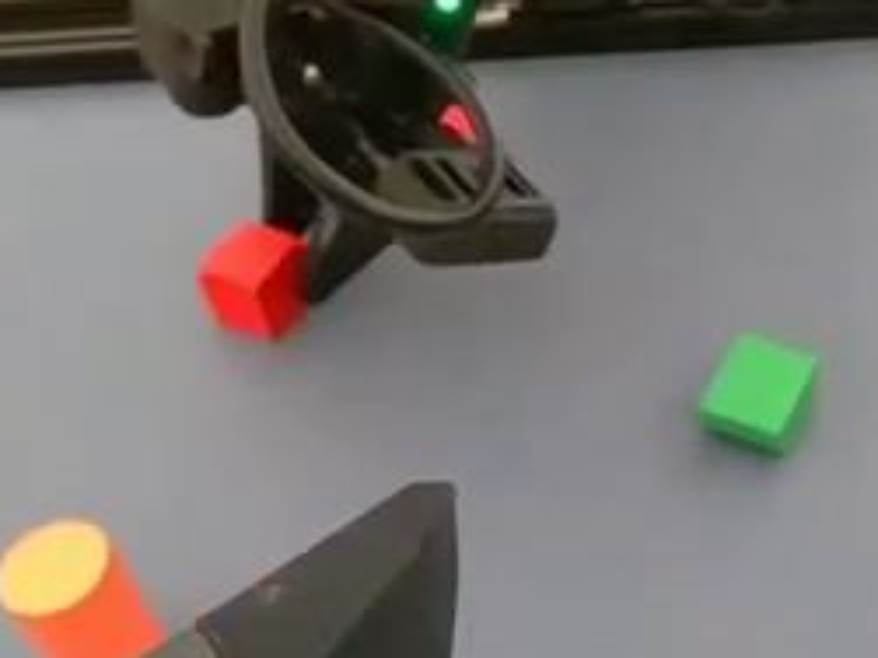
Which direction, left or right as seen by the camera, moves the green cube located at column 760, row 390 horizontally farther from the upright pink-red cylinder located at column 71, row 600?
Right
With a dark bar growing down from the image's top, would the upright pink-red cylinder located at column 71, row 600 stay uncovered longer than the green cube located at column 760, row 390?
Yes
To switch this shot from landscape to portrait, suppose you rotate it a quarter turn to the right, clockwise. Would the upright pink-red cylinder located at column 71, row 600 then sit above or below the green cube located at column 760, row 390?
Above
